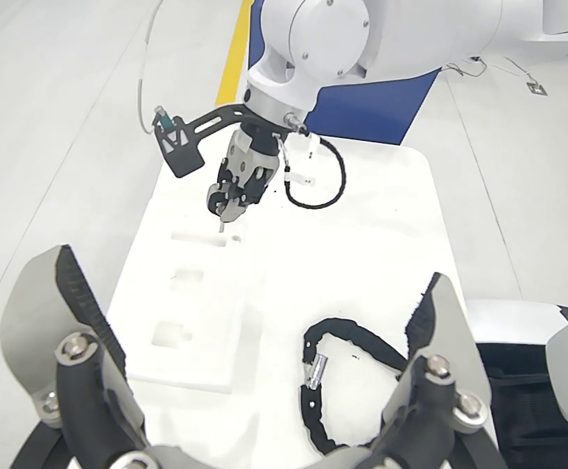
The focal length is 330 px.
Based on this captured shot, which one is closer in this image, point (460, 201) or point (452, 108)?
point (460, 201)

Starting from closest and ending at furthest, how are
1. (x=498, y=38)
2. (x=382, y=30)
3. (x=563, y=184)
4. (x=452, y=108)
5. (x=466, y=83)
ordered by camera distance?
(x=382, y=30) → (x=498, y=38) → (x=563, y=184) → (x=452, y=108) → (x=466, y=83)

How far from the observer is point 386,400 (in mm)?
484

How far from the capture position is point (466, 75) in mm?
2324

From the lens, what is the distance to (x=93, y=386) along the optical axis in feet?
0.23

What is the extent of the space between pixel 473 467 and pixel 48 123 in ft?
6.62

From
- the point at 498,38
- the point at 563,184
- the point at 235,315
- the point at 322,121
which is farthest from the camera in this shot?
the point at 563,184

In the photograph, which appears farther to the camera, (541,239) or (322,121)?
(541,239)

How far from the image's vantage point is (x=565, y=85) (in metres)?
2.46

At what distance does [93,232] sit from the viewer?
1.27 m

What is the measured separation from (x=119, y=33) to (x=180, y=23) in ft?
1.32

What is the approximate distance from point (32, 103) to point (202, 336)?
1.87m

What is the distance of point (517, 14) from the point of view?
0.34 meters

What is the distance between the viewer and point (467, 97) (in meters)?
2.17

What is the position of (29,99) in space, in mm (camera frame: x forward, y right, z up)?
(1652, -1336, 717)

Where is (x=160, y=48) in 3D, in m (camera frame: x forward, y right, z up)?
(2.035, -0.757, 1.140)

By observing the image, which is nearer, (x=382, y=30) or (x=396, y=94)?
(x=382, y=30)

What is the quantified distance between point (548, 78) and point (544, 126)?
0.67 metres

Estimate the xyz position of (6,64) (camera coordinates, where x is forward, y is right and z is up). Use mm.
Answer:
(1802, -1609, 1001)

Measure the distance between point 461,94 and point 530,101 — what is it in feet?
1.60

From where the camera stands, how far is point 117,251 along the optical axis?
1244 millimetres

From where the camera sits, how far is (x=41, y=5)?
2.20 metres

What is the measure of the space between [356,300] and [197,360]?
286 millimetres
